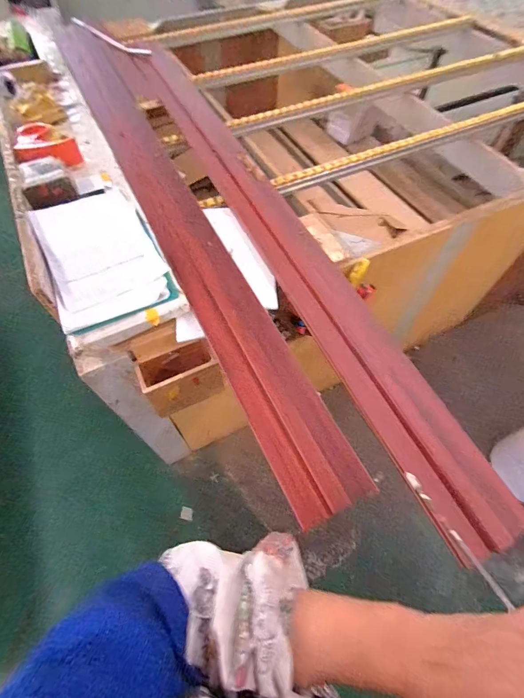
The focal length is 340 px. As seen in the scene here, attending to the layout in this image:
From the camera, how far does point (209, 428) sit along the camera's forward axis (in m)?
1.393

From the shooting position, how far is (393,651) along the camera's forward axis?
238 millimetres

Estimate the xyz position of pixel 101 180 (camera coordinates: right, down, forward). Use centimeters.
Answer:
(-41.8, -44.0, 88.7)

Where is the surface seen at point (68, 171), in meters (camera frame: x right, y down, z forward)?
(-0.494, -0.453, 0.871)

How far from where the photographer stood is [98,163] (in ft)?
3.088

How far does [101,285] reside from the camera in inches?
27.32

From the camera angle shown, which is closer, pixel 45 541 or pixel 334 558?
pixel 334 558

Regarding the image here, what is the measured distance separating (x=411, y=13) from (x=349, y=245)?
2039 millimetres

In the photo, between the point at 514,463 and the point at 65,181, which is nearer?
the point at 65,181

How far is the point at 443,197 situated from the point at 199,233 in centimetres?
168.4

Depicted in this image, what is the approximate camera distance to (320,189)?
1859 mm

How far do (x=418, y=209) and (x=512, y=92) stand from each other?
65.8cm

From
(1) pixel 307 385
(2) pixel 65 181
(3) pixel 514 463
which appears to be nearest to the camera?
(1) pixel 307 385

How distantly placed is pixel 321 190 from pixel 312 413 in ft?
5.320

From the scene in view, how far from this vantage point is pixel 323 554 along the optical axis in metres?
0.488

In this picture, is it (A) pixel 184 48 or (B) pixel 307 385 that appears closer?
(B) pixel 307 385

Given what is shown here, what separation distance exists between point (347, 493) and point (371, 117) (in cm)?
242.2

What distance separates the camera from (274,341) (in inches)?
25.20

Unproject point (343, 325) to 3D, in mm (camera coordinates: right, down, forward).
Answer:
(160, -46, 671)

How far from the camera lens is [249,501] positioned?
138.8 cm

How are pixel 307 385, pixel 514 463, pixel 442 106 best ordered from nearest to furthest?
pixel 307 385
pixel 514 463
pixel 442 106

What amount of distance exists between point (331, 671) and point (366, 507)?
0.289 metres

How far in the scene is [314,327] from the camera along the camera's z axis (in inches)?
26.86
